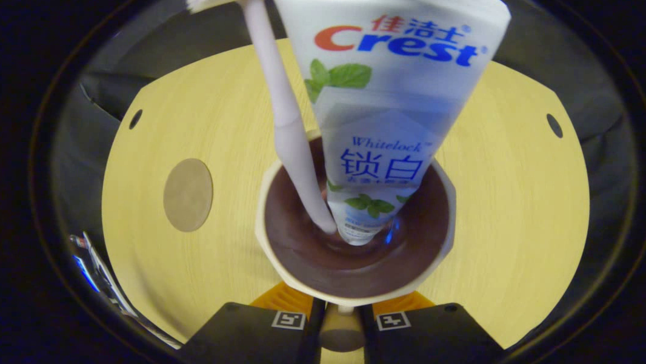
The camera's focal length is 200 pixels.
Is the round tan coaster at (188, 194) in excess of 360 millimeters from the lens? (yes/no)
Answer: No
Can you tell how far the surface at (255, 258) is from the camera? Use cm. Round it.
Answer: Approximately 15 centimeters
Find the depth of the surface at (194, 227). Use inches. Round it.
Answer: Approximately 7 inches
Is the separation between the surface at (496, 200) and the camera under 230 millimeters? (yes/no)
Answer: Yes
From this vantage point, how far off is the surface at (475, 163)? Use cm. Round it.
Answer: Approximately 14 centimeters
